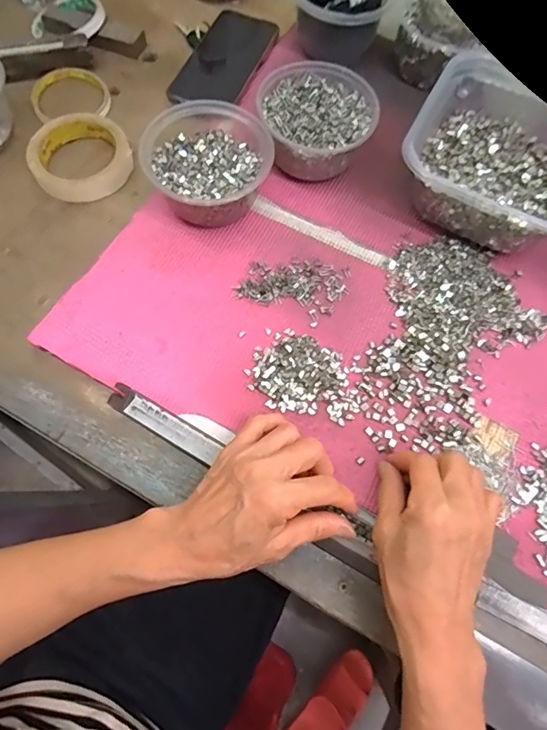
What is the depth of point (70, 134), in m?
0.454
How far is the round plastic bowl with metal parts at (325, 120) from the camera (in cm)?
45.6
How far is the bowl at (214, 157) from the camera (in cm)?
42.9
